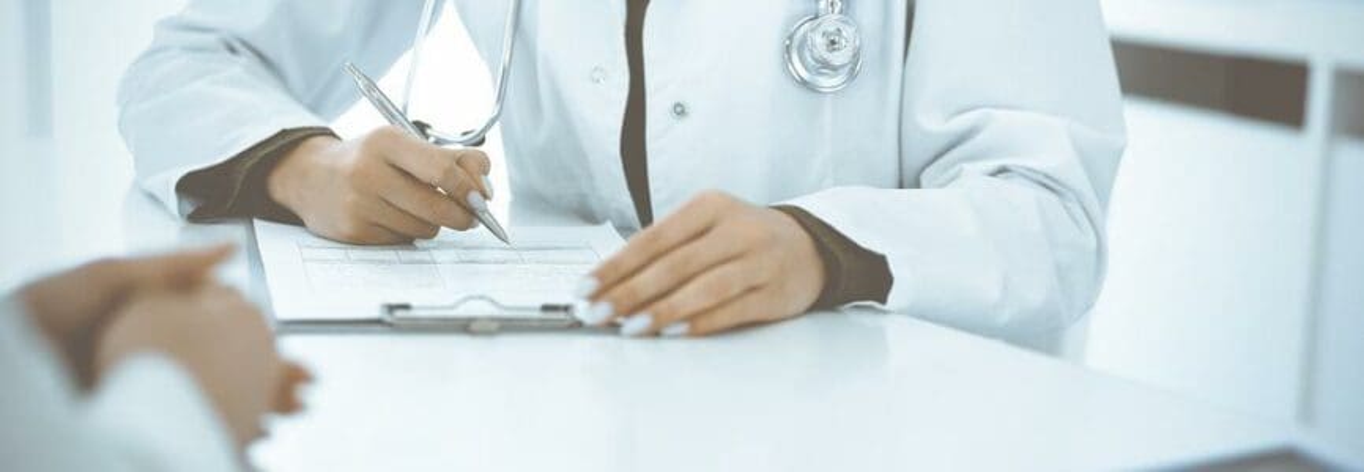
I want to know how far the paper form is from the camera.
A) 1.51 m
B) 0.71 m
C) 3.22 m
A)
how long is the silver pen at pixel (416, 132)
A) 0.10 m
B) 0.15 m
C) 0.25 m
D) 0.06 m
B)
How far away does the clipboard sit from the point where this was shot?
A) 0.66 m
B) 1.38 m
B)
